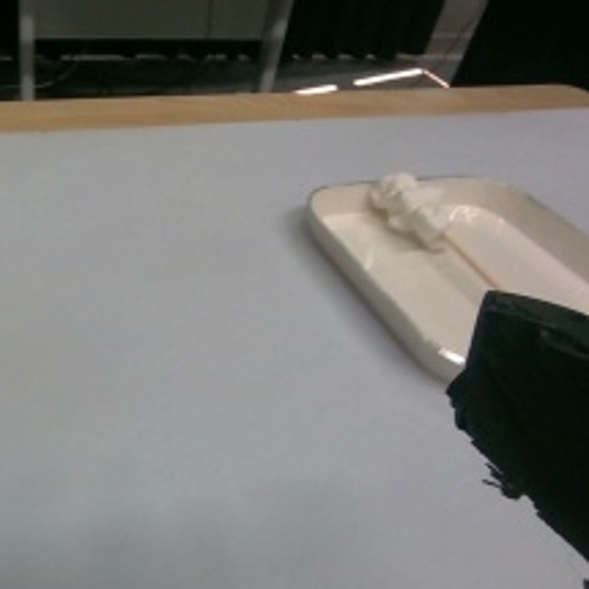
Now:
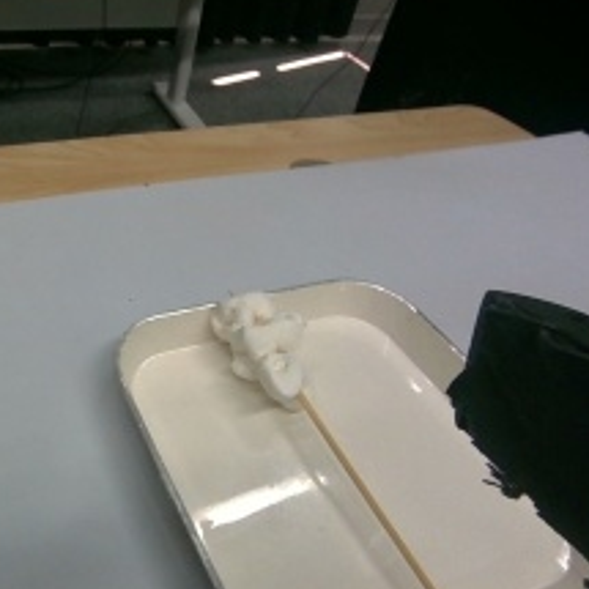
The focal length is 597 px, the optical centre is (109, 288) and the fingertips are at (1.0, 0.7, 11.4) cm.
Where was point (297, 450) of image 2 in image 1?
[441, 274]
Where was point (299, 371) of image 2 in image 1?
[444, 219]
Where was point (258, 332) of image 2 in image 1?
[411, 194]
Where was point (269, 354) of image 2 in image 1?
[422, 206]
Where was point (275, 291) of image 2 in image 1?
[419, 175]
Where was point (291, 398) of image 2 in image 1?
[437, 237]
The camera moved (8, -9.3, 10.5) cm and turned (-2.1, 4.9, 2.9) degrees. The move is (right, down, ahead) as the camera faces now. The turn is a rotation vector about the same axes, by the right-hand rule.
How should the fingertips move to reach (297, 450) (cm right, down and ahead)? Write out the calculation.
Same point in image 1: (441, 274)
Lens distortion: small
Without the rotation = (441, 274) rotated by (2.1, -4.9, -2.9) degrees = (376, 238)
Disparity in y = 238 − 450 = -212 px
Pixels from centre = 238 − 288 = -50 px
Depth = (focal length × move down − pixels from centre × move ahead) / disparity = (597 × (-9.3) − (-50) × 10.5) / (-212) = (-5552.1 − (-525)) / (-212) = -5027.1 / (-212) = 23.7 cm
Right of the camera = (x − centre x) × depth / focal length = (297 − 109) × 23.7 / 597 = 7.5 cm
Down from the camera = (y − centre y) × depth / focal length = (450 − 288) × 23.7 / 597 = 6.4 cm
From the fingertips = (right, down, depth) − fingertips = (7.5, 6.4, 23.7) − (1.0, 0.7, 11.4) = (6.5, 5.7, 12.3) cm
Is that point where the fingertips would close? no
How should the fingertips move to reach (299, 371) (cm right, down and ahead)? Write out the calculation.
Same point in image 1: (444, 219)
Lens distortion: small
Without the rotation = (444, 219) rotated by (2.1, -4.9, -2.9) degrees = (377, 185)
Disparity in y = 185 − 371 = -186 px
Pixels from centre = 185 − 288 = -103 px
Depth = (focal length × move down − pixels from centre × move ahead) / disparity = (597 × (-9.3) − (-103) × 10.5) / (-186) = (-5552.1 − (-1081.5)) / (-186) = -4470.6 / (-186) = 24.0 cm
Right of the camera = (x − centre x) × depth / focal length = (299 − 109) × 24.0 / 597 = 7.6 cm
Down from the camera = (y − centre y) × depth / focal length = (371 − 288) × 24.0 / 597 = 3.3 cm
From the fingertips = (right, down, depth) − fingertips = (7.6, 3.3, 24.0) − (1.0, 0.7, 11.4) = (6.6, 2.6, 12.6) cm
Is that point where the fingertips would close? no
